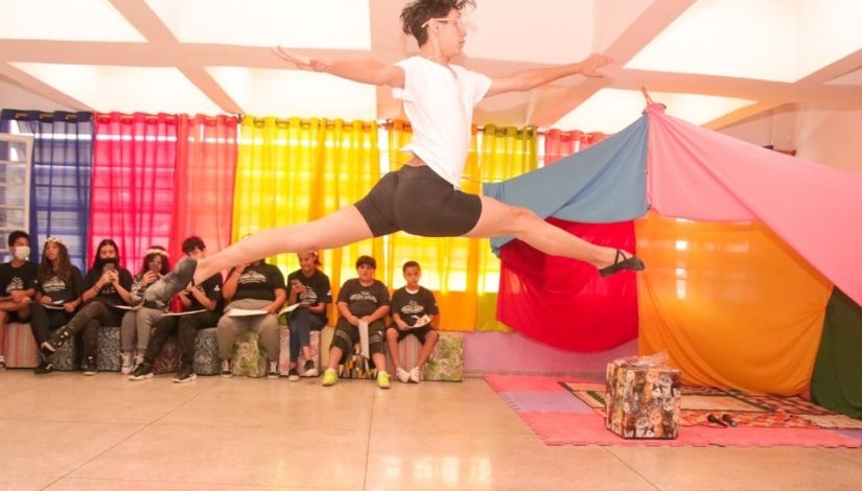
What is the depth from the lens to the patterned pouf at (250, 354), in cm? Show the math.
Edges: (250, 330), (250, 377)
True size across the view ≈ 39.7 cm
Size in pixels = 377 − 330 = 47 px
Focal length ≈ 640 px
Depth = focal length × true size ÷ size in pixels = 640 × 39.7 ÷ 47 = 540.6 cm
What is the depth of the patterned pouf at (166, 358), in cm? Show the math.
Edges: (170, 337), (170, 373)
True size across the view ≈ 31.0 cm
Size in pixels = 373 − 337 = 36 px
Depth = focal length × true size ÷ size in pixels = 640 × 31.0 ÷ 36 = 551.1 cm
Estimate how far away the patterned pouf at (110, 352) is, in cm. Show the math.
Edges: (109, 326), (109, 371)
True size across the view ≈ 38.1 cm
Size in pixels = 371 − 326 = 45 px
Depth = focal length × true size ÷ size in pixels = 640 × 38.1 ÷ 45 = 541.9 cm
